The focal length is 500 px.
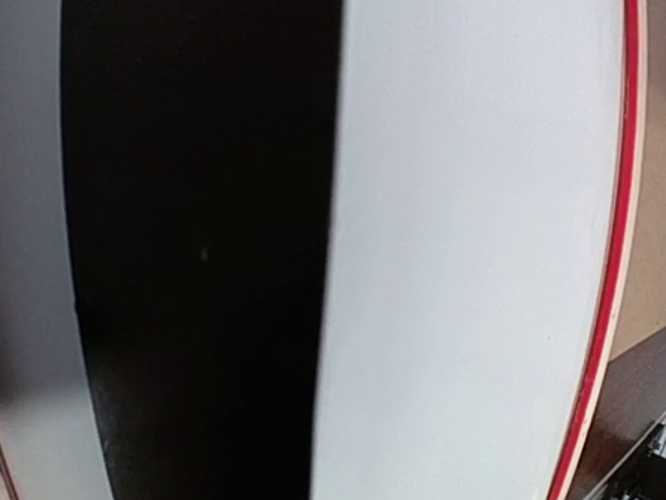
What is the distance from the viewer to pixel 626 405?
1.404 ft

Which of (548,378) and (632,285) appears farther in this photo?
(632,285)

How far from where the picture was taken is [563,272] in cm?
24.1

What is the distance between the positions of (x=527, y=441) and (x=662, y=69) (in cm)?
28.5

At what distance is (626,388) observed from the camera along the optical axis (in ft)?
1.34

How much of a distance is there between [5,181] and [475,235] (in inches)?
6.26

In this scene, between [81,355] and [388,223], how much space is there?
10.0cm

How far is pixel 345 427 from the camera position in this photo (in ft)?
0.55

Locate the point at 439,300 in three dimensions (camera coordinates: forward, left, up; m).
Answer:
(0.184, -0.040, -0.019)

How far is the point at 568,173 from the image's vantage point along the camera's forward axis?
22.4 centimetres

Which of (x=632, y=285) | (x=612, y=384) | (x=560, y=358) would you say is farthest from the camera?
(x=612, y=384)

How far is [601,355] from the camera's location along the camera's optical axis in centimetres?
28.2

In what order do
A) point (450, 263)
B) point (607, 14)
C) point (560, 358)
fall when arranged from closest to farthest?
1. point (450, 263)
2. point (607, 14)
3. point (560, 358)

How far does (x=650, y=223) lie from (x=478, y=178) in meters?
0.25

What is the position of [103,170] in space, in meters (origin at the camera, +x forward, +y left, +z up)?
(0.097, 0.048, 0.017)

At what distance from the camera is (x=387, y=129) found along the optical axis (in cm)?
15.1

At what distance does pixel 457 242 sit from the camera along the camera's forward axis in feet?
0.60

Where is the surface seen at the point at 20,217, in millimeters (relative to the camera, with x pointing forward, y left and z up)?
(94, 68, 8)

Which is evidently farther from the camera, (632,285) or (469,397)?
(632,285)

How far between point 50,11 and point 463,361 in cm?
19.1

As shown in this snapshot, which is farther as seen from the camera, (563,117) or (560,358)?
(560,358)

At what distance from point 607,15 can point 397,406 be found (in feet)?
0.74

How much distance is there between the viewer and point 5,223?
9.2cm
